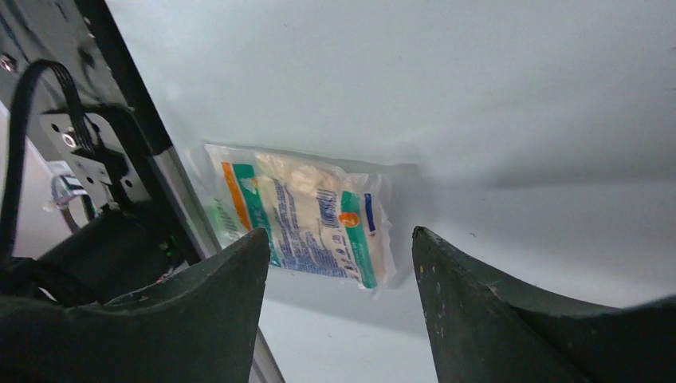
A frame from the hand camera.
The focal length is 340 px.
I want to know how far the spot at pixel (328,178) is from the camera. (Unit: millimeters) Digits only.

167

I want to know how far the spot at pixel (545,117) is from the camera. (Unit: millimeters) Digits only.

126

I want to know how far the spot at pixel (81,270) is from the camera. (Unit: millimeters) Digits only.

207

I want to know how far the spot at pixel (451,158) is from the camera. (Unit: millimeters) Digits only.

148

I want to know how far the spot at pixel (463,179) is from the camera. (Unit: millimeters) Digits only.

152

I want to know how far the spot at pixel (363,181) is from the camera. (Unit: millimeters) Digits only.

156

